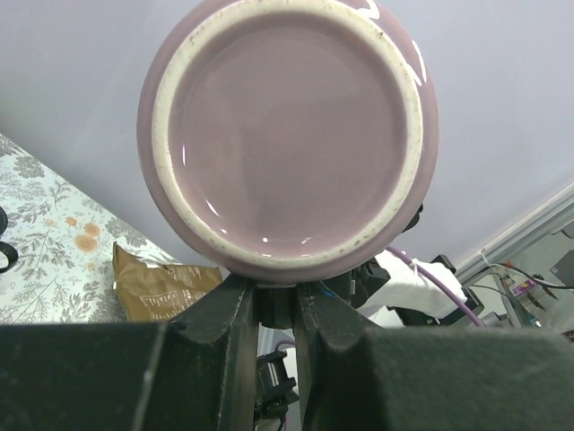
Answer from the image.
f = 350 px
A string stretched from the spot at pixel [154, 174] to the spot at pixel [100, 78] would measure 699mm.
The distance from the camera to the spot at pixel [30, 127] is 718mm.
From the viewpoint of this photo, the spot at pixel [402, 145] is 92mm away.
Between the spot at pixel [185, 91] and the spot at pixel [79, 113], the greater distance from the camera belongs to the spot at pixel [79, 113].
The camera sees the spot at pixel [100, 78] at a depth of 666mm.
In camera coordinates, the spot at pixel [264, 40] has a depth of 88mm.
